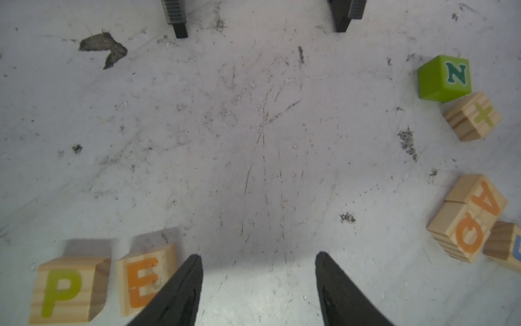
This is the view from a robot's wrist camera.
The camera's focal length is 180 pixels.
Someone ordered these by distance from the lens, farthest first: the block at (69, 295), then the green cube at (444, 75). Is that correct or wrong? Wrong
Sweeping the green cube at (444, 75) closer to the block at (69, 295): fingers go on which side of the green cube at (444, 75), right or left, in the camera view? Right
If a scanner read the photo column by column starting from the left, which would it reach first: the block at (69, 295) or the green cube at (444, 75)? The block
